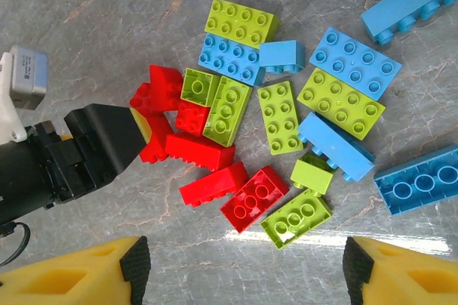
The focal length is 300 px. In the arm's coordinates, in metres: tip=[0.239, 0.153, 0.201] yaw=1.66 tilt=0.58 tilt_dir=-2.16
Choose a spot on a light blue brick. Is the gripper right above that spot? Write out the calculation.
Light blue brick: pixel (330, 141)
Where the gripper would land: (334, 164)
Offset right in the image ≈ -0.003 m
Offset up in the image ≈ 0.018 m
Image right, in the arm's axes = (cos(yaw), sin(yaw)) = (cos(1.66), sin(1.66)) = (-0.089, 0.996)
Image up, in the arm's axes = (-sin(yaw), cos(yaw)) = (-0.996, -0.089)
Move = offset right × image right + offset up × image up = -0.003 × (-0.089, 0.996) + 0.018 × (-0.996, -0.089) = (-0.018, -0.005) m
New position = tip + move = (0.239, 0.153) + (-0.018, -0.005) = (0.221, 0.148) m
Distance to move = √((-0.018)² + (-0.005)²) = 0.019 m
Lined up (within 0.02 m)? 0.019 < 0.02, so yes
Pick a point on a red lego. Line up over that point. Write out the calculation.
Red lego: pixel (227, 180)
Where the gripper would land: (334, 164)
Offset right in the image ≈ -0.096 m
Offset up in the image ≈ -0.023 m
Image right, in the arm's axes = (cos(yaw), sin(yaw)) = (cos(1.66), sin(1.66)) = (-0.089, 0.996)
Image up, in the arm's axes = (-sin(yaw), cos(yaw)) = (-0.996, -0.089)
Move = offset right × image right + offset up × image up = -0.096 × (-0.089, 0.996) + (-0.023) × (-0.996, -0.089) = (0.031, -0.094) m
New position = tip + move = (0.239, 0.153) + (0.031, -0.094) = (0.270, 0.059) m
Distance to move = √(0.031² + (-0.094)²) = 0.099 m
Lined up to begin with (within 0.02 m)? 0.099 ≥ 0.02, so no
